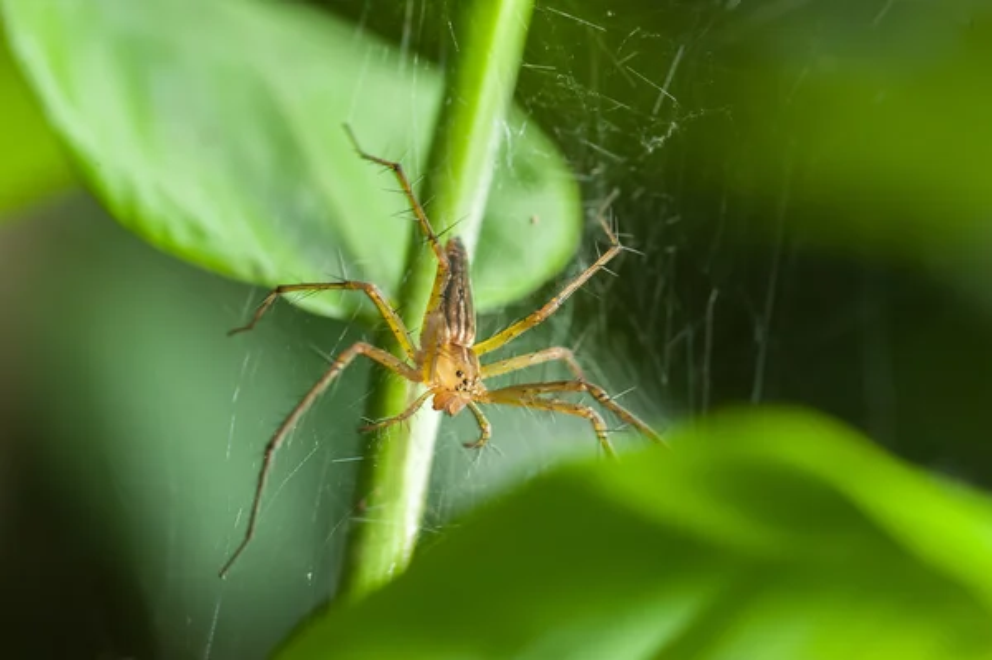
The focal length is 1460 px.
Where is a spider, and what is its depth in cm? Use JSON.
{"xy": [448, 351], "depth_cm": 7.1}
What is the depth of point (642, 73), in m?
0.07
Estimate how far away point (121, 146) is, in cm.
5.7
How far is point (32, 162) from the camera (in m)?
0.07
